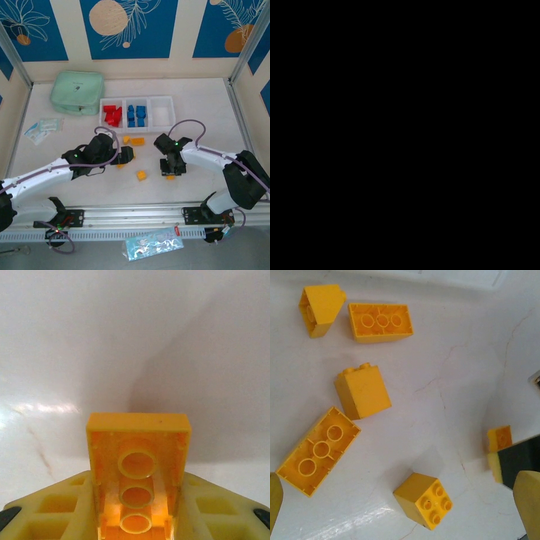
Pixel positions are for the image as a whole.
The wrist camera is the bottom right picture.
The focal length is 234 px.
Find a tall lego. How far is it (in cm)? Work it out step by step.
Pixel: (362, 392)
Opposite edges: (340, 399), (384, 383)
Span in pixels = sqrt((384 - 340)^2 + (399 - 383)^2) = 47 px
Real span ≈ 4.1 cm
Depth = focal length * real span / span in pixels = 234 * 4.1 / 47 = 20.4 cm
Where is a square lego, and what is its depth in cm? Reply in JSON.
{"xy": [423, 500], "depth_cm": 19.8}
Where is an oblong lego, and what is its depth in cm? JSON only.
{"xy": [319, 452], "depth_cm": 18.0}
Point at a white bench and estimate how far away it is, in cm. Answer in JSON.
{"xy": [458, 362], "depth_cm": 29.6}
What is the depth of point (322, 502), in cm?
19.4
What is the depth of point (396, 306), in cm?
23.2
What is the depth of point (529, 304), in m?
0.404
